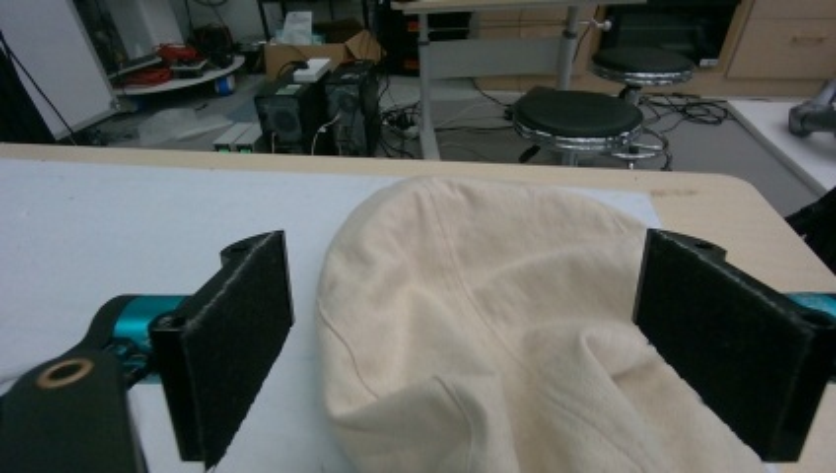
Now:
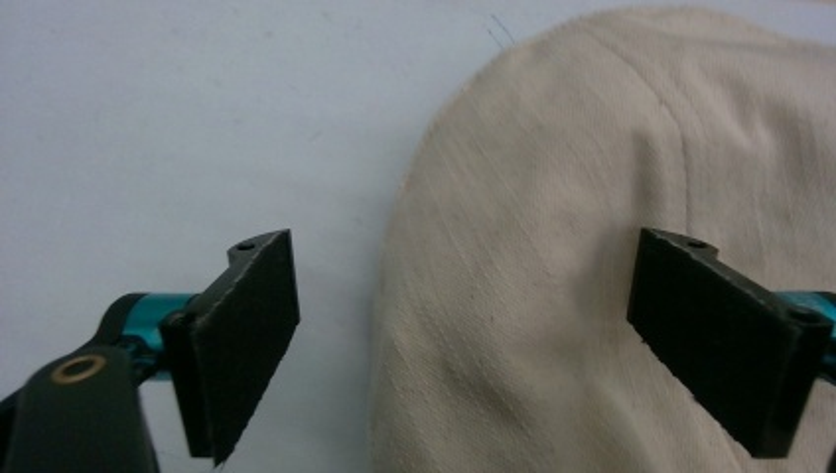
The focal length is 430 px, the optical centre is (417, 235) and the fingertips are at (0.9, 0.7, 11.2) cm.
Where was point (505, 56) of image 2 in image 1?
[379, 191]
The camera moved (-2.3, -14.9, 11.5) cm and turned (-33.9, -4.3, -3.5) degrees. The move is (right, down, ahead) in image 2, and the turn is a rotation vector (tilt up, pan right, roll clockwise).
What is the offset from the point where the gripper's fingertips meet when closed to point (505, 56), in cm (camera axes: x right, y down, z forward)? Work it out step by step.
In image 1: (379, 191)
Lens distortion: small
Corrected for the turn = (379, 191) rotated by (33.9, 4.3, 3.5) degrees = (419, -124)
Disparity in y = -124 - 56 = -180 px
Pixels from centre = -124 - 235 = -359 px
Depth = (focal length × move down - pixels from centre × move ahead) / disparity = (430 × (-14.9) - (-359) × 11.5) / (-180) = (-6407 - (-4128.5)) / (-180) = -2278.5 / (-180) = 12.7 cm
Right of the camera = (x - centre x) × depth / focal length = (505 - 417) × 12.7 / 430 = 2.6 cm
Down from the camera = (y - centre y) × depth / focal length = (56 - 235) × 12.7 / 430 = -5.3 cm
Offset = (right, down, depth) - fingertips = (2.6, -5.3, 12.7) - (0.9, 0.7, 11.2) = (1.7, -6.0, 1.5) cm
Between the fingers? no
